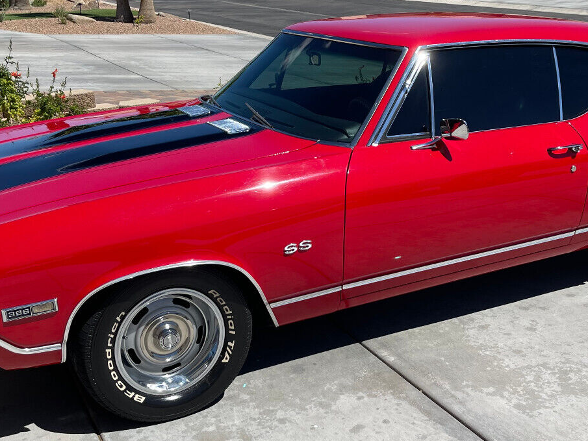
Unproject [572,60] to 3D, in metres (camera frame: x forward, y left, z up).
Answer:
(4.44, -1.53, 0.88)

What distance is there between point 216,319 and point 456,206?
129 cm

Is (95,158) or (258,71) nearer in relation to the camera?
(95,158)

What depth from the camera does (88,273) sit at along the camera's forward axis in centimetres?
328

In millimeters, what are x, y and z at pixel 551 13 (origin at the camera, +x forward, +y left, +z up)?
(24313, -7732, 6232)

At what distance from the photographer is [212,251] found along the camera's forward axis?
347 cm

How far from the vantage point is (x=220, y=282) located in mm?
3579

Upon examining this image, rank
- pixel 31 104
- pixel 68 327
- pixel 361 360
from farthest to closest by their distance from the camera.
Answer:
pixel 31 104 > pixel 361 360 > pixel 68 327

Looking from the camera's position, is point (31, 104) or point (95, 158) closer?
point (95, 158)

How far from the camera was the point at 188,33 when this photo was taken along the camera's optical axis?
70.9 feet

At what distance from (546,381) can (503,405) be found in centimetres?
32

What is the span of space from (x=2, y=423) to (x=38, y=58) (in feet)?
43.7

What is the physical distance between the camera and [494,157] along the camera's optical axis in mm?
4062

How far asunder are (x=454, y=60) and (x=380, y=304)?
154 cm

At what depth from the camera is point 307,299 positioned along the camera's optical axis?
3.83 meters

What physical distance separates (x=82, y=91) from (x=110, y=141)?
250 inches

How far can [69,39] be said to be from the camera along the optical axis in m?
19.8

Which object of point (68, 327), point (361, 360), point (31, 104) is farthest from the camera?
point (31, 104)

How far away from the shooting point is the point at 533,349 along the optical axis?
4.21 m

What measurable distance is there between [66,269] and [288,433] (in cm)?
117

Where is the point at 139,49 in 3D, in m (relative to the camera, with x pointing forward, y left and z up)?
(17.63, 3.26, 3.62)

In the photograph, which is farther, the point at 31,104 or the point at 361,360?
the point at 31,104

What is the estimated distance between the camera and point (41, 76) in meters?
13.4
